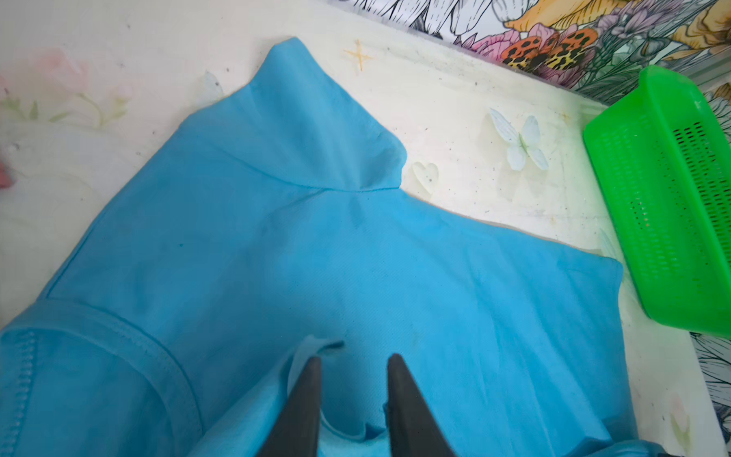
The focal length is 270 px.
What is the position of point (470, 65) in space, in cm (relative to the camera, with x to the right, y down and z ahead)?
(13.9, -20.4, 36.3)

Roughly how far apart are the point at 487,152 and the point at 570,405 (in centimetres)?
27.5

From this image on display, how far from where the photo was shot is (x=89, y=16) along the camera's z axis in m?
0.175

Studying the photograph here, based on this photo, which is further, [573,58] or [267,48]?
[573,58]

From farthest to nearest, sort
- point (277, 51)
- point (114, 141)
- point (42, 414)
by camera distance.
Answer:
point (277, 51), point (114, 141), point (42, 414)

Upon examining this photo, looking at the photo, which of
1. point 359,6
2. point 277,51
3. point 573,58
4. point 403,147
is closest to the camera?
point 277,51

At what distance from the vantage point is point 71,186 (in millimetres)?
156

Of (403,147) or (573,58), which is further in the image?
(573,58)

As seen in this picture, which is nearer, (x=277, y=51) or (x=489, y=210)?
(x=277, y=51)

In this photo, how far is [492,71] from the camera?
384 millimetres

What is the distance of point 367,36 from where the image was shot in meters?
0.290

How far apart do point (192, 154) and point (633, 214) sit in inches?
22.02

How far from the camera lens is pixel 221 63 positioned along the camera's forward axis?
213 mm

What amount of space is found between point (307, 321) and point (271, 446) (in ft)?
0.467

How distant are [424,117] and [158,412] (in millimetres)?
318

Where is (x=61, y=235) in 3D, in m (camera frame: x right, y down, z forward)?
(-0.173, 0.004, 0.150)

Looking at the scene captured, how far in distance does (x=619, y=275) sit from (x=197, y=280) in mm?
507

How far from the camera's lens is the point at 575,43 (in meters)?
0.417

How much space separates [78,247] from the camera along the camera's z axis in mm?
150

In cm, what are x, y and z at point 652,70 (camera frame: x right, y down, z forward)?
(39.7, -20.5, 38.6)

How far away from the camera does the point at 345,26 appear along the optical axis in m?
0.279

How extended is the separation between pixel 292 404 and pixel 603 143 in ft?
1.803

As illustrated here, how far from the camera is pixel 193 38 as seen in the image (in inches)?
8.08
